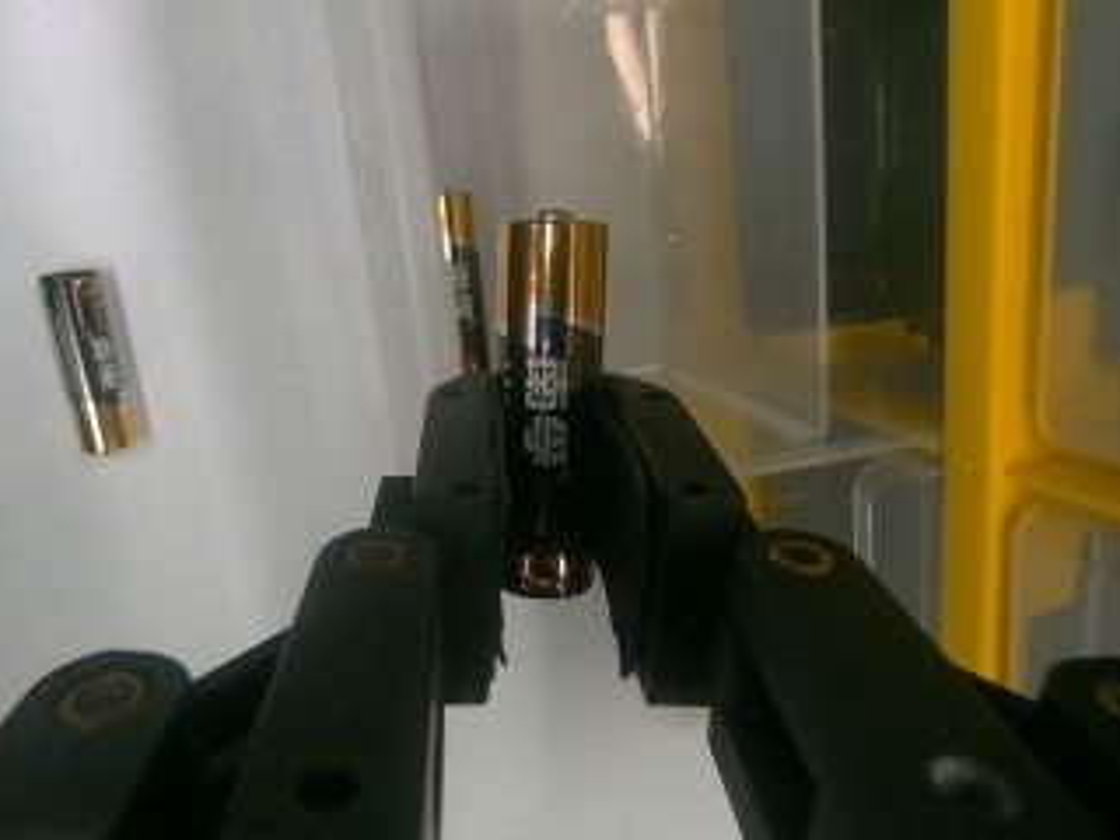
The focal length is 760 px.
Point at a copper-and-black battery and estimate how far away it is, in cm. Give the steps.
Position in the image: (551, 246)
Edges: (553, 211), (553, 596)
Size in the image = 596 - 211 = 385 px
Physical size: about 5.4 cm
Distance from the camera = focal length * physical size / size in the image = 760 * 5.4 / 385 = 10.7 cm
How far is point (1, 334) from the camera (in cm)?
20.7
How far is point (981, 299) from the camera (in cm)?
12.4
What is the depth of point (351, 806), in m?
0.05
